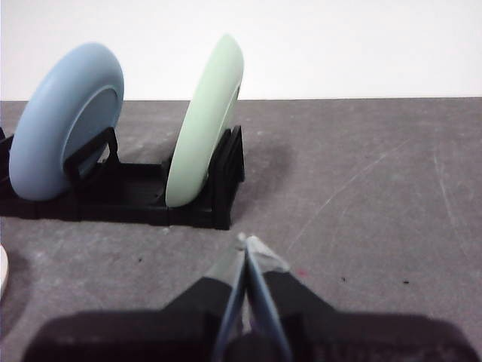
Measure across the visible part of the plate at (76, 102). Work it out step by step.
Real span: about 17.7 cm
Edge pixels: (14, 189), (113, 56)
Apparent span = sqrt((113 - 14)^2 + (189 - 56)^2) = 166 px
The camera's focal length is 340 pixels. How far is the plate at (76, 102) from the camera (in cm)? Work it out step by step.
Distance = focal length * real span / apparent span = 340 * 17.7 / 166 = 36.3 cm
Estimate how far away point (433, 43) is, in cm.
66.6
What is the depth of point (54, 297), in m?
0.303
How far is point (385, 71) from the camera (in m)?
0.703
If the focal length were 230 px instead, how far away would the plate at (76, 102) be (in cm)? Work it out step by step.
Distance = focal length * real span / apparent span = 230 * 17.7 / 166 = 24.5 cm
